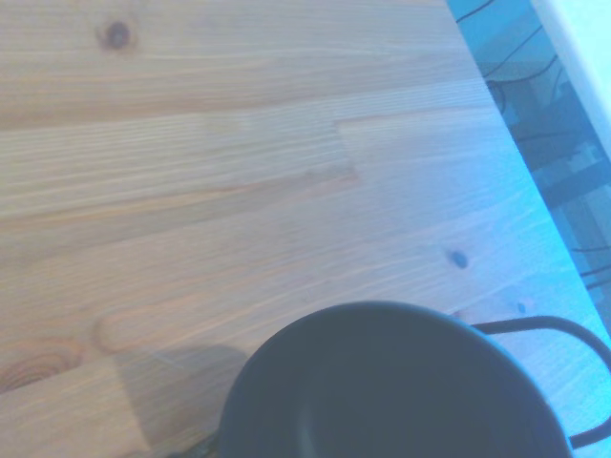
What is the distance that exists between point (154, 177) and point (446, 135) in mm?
226

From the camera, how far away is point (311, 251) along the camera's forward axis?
31.6 cm

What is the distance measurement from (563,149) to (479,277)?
394 millimetres

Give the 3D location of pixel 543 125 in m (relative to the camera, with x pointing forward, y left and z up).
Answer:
(0.713, -0.289, 0.129)

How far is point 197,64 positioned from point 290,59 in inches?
2.63

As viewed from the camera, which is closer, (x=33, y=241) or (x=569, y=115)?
(x=33, y=241)

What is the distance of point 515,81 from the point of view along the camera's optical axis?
1367 mm

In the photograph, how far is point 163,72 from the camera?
30.7 cm

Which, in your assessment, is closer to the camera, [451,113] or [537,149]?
[451,113]

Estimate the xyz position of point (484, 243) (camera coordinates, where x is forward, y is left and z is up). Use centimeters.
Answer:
(39.9, -12.2, -0.8)

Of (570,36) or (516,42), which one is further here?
(516,42)

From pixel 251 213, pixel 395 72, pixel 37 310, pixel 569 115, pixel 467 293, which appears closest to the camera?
pixel 37 310

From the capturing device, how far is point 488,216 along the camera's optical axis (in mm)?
412

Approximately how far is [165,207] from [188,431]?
10.2 cm

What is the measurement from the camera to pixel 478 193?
41.6 centimetres

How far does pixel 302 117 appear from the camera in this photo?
0.349m

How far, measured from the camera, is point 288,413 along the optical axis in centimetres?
24.1

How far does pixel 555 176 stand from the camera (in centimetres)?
148.2

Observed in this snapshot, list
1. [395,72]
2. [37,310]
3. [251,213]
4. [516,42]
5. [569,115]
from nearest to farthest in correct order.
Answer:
1. [37,310]
2. [251,213]
3. [395,72]
4. [569,115]
5. [516,42]

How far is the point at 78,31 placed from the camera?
0.289 meters

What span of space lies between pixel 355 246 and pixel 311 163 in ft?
0.179

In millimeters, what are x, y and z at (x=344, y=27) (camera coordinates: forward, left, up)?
(404, -28, 141)

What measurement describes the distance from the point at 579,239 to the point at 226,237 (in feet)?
4.630
